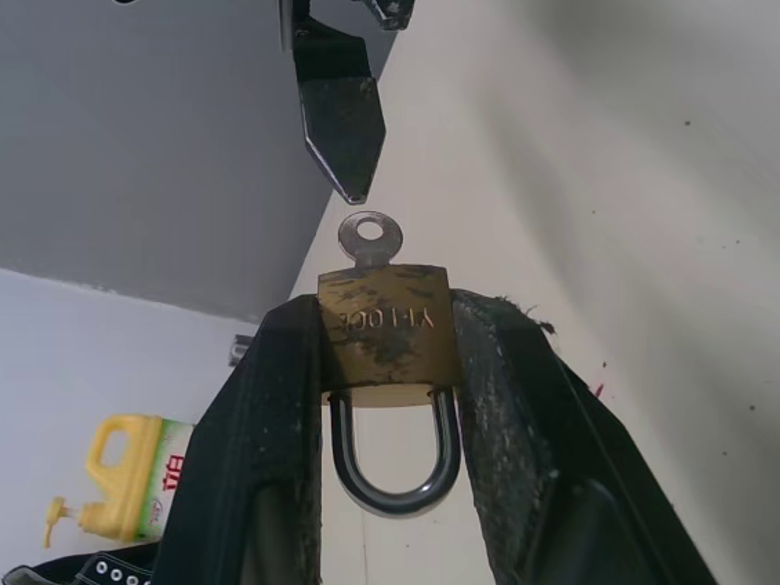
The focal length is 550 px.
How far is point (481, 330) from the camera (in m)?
0.08
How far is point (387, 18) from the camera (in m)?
0.13
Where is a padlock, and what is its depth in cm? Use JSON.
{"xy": [391, 353], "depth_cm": 8.7}
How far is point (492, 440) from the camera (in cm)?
7.3
